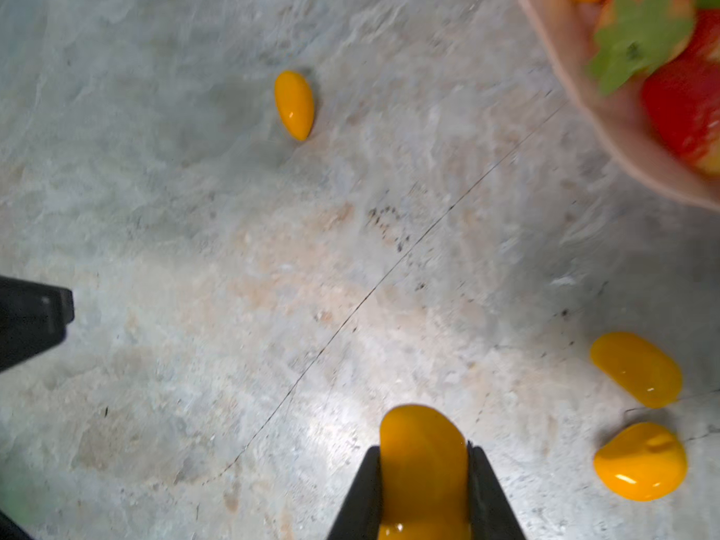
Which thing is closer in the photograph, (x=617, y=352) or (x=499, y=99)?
(x=617, y=352)

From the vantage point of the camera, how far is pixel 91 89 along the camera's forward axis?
1.075ft

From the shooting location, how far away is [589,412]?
0.165 metres

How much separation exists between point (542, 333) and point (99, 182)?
1.117 feet

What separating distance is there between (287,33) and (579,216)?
230mm

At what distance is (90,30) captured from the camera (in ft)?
1.104

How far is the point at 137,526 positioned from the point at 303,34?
0.331 m

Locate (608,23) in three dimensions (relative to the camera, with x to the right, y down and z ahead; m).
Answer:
(0.109, -0.101, 0.137)

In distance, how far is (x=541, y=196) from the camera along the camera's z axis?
18.4 cm

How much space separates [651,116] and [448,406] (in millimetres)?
164

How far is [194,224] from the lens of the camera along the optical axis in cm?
27.2

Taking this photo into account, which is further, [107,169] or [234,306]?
[107,169]

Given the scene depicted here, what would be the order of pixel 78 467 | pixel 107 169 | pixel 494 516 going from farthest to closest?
pixel 107 169 → pixel 78 467 → pixel 494 516

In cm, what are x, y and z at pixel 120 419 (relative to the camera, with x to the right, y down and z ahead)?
(-16.3, 9.7, 27.7)

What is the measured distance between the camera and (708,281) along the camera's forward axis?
0.150 metres

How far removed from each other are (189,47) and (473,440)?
0.329m

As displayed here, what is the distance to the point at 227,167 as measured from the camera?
267mm

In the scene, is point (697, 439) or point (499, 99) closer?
point (697, 439)

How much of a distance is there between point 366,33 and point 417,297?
16.9 cm

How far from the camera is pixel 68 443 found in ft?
0.960

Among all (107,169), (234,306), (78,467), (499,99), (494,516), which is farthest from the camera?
(107,169)

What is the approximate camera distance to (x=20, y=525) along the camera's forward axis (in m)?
0.300

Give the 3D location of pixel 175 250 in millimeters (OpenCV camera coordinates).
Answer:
(-128, -13, 276)
